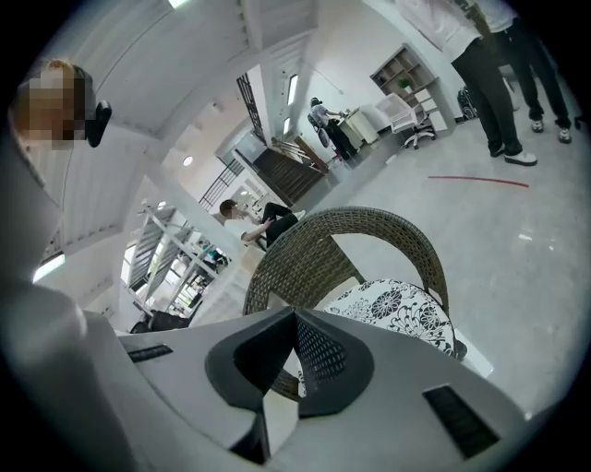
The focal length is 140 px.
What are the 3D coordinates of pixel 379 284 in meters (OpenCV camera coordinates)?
(0.240, 0.147, 0.372)

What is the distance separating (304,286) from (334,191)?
1756mm

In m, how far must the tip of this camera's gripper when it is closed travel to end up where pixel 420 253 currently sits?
0.29

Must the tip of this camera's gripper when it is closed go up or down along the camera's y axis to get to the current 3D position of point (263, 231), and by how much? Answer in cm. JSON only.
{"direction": "up", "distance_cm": 9.1}

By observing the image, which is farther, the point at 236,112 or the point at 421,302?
the point at 236,112

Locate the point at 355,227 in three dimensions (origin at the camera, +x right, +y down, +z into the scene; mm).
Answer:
(152, -22, 361)

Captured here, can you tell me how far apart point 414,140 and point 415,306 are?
2.54 meters

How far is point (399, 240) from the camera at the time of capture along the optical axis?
27.8 cm

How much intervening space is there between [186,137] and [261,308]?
851.5cm

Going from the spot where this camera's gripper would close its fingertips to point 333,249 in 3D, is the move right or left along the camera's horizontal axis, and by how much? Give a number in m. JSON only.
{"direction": "right", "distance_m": 0.118}

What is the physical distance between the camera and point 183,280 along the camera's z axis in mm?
1496

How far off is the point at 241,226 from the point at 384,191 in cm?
170.3

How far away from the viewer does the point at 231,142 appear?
229.18 inches

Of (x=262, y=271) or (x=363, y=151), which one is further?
(x=363, y=151)

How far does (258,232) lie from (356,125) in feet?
9.55

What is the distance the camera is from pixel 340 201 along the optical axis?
6.502ft

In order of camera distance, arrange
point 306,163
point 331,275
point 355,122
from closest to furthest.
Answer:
point 331,275 < point 355,122 < point 306,163

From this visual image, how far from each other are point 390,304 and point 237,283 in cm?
73.9

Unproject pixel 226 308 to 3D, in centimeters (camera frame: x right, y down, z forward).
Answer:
(-41.5, 42.3, 70.2)

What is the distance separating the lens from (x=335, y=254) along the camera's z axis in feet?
1.43

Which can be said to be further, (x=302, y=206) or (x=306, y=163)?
(x=306, y=163)

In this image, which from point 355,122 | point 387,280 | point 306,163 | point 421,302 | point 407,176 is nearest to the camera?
point 421,302

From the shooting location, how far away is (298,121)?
433.9cm

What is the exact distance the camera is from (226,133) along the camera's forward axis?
5.41 meters

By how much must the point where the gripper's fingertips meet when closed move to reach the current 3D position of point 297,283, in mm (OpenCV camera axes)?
(4, 110, 349)

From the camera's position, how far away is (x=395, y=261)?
79.7 centimetres

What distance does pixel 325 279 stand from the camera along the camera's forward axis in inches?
17.90
